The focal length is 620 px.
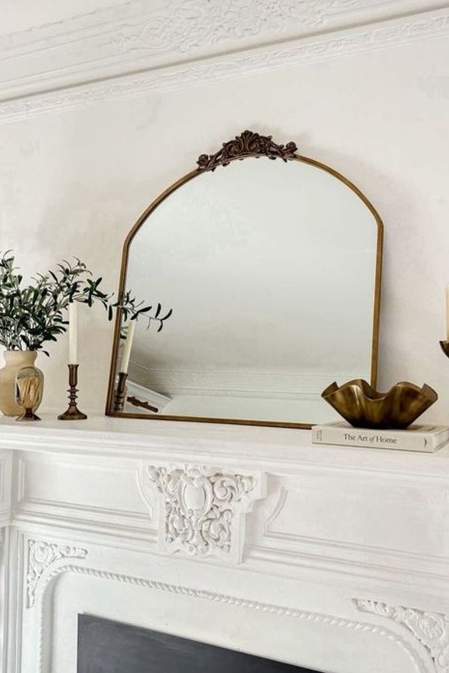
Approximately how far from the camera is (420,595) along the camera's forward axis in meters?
1.36

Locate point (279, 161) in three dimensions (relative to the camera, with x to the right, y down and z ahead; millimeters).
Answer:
(154, -490, 1741)

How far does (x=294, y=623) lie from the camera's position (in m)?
1.53

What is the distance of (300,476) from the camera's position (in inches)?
57.4

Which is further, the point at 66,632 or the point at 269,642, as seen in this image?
the point at 66,632

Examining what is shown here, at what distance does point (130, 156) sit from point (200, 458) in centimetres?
106

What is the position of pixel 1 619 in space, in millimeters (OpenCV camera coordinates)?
(-692, 880, 1938)

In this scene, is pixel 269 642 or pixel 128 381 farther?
pixel 128 381

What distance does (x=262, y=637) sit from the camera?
1.56 meters

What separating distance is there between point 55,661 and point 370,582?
106cm

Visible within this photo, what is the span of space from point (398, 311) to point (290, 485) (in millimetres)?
518

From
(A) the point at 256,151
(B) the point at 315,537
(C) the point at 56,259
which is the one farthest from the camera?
(C) the point at 56,259

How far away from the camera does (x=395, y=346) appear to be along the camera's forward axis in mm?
1578

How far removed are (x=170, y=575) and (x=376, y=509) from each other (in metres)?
0.61

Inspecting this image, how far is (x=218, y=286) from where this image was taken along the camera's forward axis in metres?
1.78

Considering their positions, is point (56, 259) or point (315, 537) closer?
point (315, 537)

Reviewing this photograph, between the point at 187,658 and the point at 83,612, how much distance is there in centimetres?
37

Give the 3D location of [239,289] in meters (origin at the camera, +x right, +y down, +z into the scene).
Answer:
(0.04, -0.13, 1.75)

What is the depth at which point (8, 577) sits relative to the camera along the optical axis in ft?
6.37

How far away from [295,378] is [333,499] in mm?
330

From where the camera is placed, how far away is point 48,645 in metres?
1.89

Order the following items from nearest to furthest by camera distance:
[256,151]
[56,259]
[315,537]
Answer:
[315,537]
[256,151]
[56,259]

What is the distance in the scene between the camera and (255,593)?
156 cm
